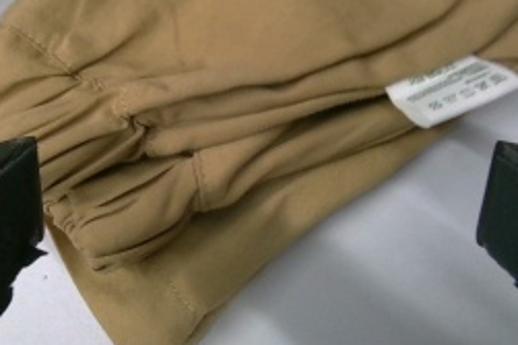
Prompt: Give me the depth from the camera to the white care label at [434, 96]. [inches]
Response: 4.3 inches

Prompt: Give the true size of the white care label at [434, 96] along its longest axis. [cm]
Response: 2.7 centimetres

